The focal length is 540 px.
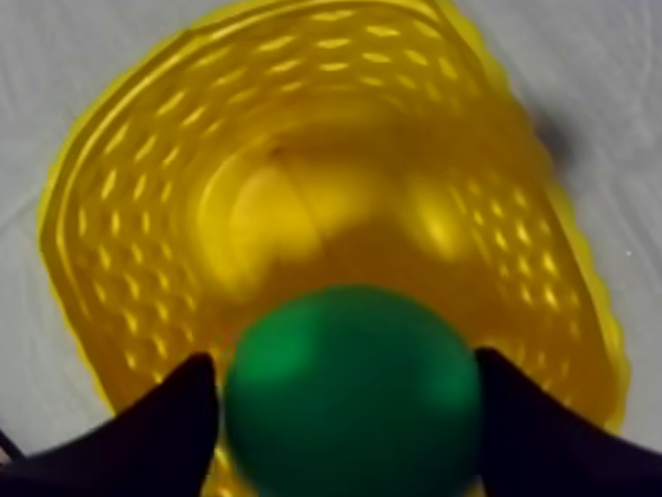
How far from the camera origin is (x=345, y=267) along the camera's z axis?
273 millimetres

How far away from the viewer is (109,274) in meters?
0.21

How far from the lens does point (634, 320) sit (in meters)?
0.26

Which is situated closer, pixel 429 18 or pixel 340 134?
pixel 429 18

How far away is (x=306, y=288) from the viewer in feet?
0.90

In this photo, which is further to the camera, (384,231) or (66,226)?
(384,231)

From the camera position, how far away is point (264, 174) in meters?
0.28

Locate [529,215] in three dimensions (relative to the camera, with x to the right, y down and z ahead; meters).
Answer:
(0.078, -0.013, 0.204)

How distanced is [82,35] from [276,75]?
164mm

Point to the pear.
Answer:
(351, 404)

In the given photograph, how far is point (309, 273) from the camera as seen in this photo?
0.28 m

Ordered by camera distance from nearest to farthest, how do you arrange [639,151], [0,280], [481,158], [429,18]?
[429,18] < [481,158] < [639,151] < [0,280]

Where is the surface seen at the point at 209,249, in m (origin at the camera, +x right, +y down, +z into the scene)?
(-0.064, 0.001, 0.278)

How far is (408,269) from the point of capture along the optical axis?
269 millimetres

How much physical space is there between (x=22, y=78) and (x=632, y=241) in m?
0.38

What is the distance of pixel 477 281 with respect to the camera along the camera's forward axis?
0.857ft

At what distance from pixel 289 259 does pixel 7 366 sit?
0.21 metres

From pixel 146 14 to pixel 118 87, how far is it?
0.14m
